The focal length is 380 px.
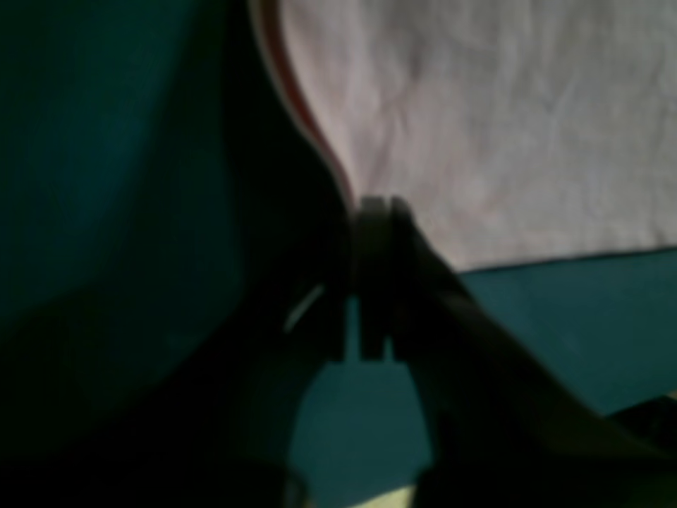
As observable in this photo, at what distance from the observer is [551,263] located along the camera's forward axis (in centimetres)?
15.5

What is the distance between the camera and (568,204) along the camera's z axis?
0.504 ft

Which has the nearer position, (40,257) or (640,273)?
(40,257)

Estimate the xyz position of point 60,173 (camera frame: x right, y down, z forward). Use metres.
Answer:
(-0.061, -0.018, 0.090)

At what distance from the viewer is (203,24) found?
3.83 inches

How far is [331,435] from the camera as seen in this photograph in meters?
0.13

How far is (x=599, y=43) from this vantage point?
15.0 cm

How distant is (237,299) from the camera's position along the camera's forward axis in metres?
0.11

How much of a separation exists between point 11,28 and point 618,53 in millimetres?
205

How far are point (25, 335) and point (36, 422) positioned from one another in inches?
0.88

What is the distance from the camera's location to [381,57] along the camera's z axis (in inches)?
4.53

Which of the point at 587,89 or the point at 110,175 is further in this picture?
the point at 587,89

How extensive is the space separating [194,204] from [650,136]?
0.20 metres

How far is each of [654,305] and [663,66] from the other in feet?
0.39

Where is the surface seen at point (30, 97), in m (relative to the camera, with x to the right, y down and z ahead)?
(-0.065, -0.033, 0.086)

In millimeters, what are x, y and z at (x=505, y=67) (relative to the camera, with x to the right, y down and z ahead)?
(60, -67, 133)

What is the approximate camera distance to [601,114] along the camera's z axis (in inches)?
6.12

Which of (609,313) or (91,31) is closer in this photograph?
(91,31)

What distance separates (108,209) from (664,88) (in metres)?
0.23

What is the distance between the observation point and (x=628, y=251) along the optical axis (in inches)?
6.86

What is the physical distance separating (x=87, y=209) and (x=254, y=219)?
0.04 metres
